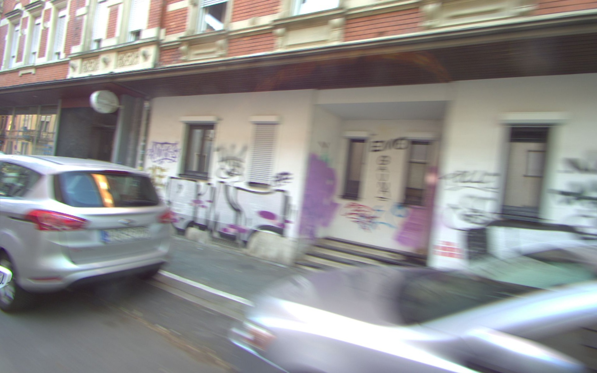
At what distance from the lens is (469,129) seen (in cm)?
473

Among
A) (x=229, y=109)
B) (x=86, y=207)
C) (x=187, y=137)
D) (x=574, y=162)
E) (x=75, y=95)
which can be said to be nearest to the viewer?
(x=86, y=207)

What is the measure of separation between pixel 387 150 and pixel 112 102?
7.18 metres

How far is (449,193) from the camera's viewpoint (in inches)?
189

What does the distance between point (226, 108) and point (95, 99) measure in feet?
11.5

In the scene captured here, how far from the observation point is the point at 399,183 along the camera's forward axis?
6338 mm

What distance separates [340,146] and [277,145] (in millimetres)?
1471

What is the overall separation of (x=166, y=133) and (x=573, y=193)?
8.31m

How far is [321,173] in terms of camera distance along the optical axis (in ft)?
21.2

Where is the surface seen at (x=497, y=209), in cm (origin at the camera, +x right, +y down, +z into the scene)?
(295, 22, 457)

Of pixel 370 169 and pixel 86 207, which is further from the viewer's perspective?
pixel 370 169

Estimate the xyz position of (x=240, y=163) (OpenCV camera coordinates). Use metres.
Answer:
(-1.31, -0.67, 6.80)

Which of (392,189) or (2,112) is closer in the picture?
(392,189)

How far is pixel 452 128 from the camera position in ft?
15.9

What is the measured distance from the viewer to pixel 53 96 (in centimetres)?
965

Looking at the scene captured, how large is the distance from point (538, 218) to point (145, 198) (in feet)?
17.4

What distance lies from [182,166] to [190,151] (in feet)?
1.43

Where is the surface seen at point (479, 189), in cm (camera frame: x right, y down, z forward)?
(270, -7, 462)

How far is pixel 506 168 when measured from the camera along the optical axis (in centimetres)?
461

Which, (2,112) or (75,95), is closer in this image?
(75,95)

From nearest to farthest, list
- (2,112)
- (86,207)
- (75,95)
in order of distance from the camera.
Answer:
(86,207), (75,95), (2,112)

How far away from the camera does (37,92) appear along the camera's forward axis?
938 centimetres

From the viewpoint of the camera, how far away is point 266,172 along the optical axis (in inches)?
252
